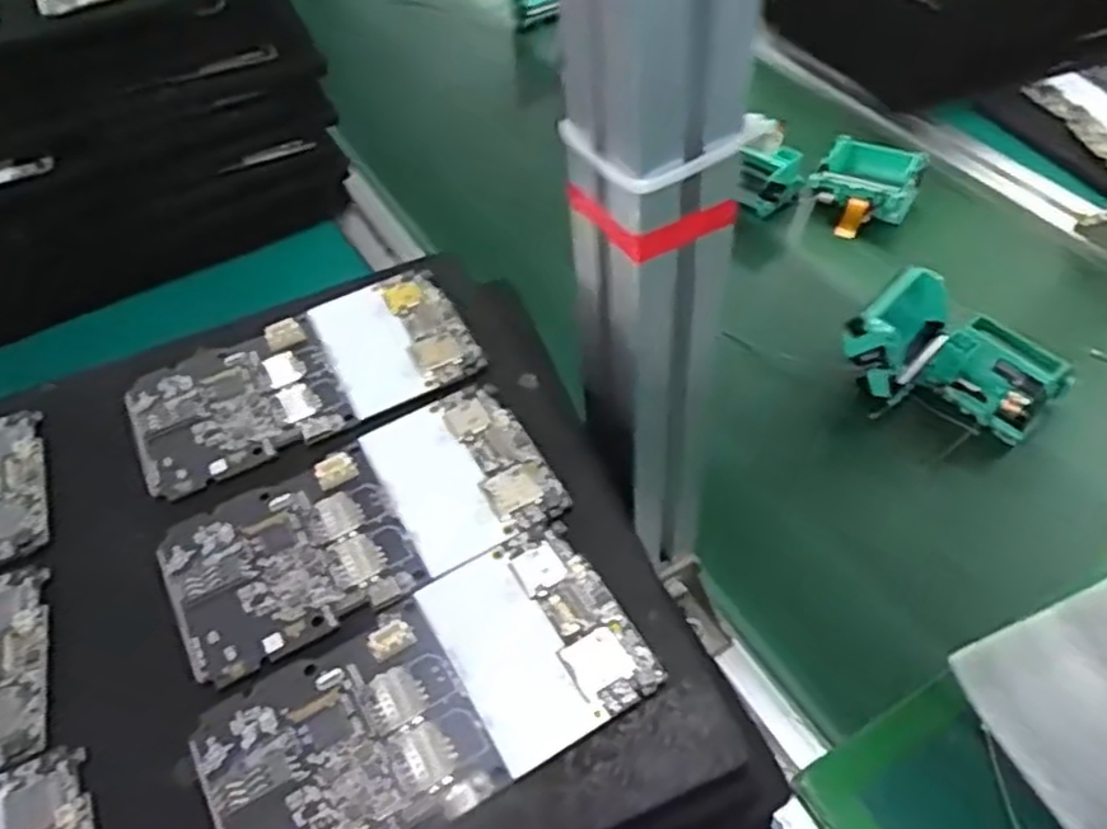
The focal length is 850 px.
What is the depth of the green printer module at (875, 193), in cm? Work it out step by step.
Edges: (806, 183), (920, 182)
Physical size ≈ 9.0 cm
Size in the image = √((920 - 806)² + (183 - 182)²) = 114 px
Depth = focal length · physical size / size in the image = 850 · 9.0 / 114 = 67.1 cm
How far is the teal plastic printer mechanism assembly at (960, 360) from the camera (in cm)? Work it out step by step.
Edges: (850, 318), (1026, 437)
Physical size ≈ 13.3 cm
Size in the image = √((1026 - 850)² + (437 - 318)²) = 212 px
Depth = focal length · physical size / size in the image = 850 · 13.3 / 212 = 53.3 cm
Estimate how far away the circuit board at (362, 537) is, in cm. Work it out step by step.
Edges: (175, 618), (531, 438)
Physical size ≈ 13.7 cm
Size in the image = √((531 - 175)² + (618 - 438)²) = 399 px
Depth = focal length · physical size / size in the image = 850 · 13.7 / 399 = 29.2 cm
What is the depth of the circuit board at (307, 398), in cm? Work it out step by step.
Edges: (137, 448), (459, 313)
Physical size ≈ 13.7 cm
Size in the image = √((459 - 137)² + (448 - 313)²) = 349 px
Depth = focal length · physical size / size in the image = 850 · 13.7 / 349 = 33.4 cm
